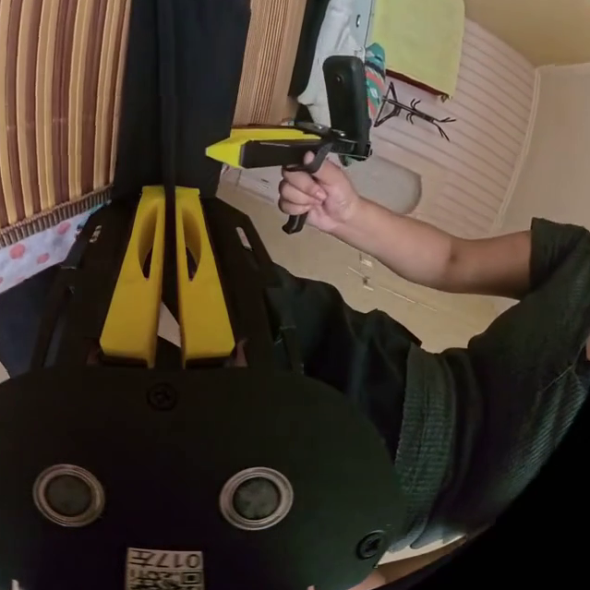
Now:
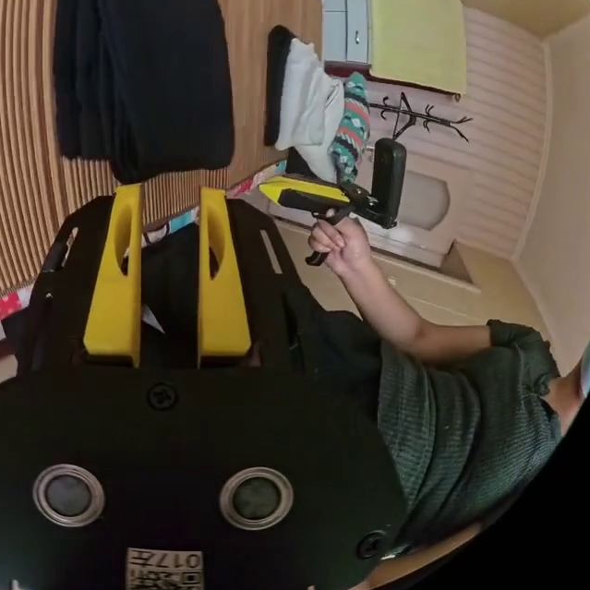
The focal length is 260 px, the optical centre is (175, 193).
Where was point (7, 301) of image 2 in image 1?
hidden
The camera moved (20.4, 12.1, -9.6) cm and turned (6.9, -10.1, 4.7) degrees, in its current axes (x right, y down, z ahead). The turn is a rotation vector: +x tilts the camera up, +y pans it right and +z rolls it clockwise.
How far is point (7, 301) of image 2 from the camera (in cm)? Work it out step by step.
Match in image 1: hidden, so can't triangulate
Estimated depth ≈ 26.7 cm
